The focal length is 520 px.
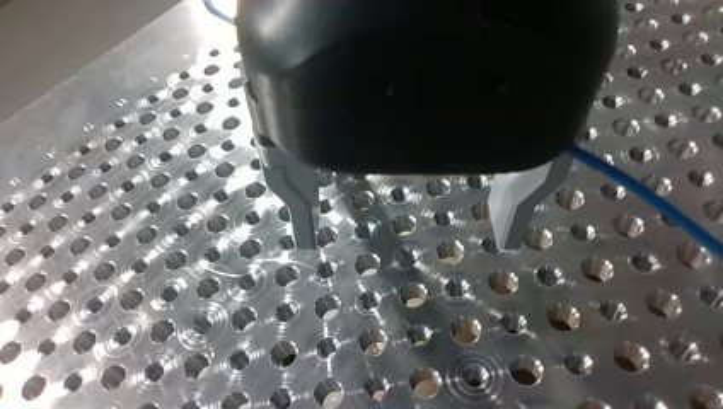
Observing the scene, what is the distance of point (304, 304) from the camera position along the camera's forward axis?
0.567 ft

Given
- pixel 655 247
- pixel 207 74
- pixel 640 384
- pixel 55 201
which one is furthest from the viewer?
pixel 207 74

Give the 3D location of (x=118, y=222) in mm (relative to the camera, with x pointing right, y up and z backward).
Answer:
(-101, -1, -210)

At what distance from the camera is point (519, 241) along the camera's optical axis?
164 mm

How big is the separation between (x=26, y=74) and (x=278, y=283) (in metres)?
0.224

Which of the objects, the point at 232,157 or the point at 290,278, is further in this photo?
the point at 232,157

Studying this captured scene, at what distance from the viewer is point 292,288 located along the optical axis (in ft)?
0.581

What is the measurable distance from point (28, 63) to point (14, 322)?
0.182 m

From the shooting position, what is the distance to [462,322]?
0.525 feet

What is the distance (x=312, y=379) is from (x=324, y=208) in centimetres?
6.5

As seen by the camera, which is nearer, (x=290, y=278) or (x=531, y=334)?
(x=531, y=334)

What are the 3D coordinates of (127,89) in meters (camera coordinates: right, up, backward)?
(-0.122, 0.067, -0.265)

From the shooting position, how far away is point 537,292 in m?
0.160

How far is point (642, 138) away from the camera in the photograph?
0.615 ft

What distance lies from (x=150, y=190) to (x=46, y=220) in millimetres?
46

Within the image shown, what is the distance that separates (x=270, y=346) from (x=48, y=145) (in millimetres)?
166

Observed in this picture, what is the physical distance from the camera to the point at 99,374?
17.1cm

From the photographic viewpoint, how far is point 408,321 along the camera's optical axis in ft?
0.533

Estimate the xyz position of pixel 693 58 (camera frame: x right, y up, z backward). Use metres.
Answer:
(0.129, 0.064, -0.206)

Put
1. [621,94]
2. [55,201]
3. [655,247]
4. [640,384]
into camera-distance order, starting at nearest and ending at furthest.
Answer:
[640,384], [655,247], [621,94], [55,201]

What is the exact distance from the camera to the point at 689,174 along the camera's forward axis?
0.578ft

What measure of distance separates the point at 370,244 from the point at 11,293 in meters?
0.140

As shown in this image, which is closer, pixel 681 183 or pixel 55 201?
pixel 681 183
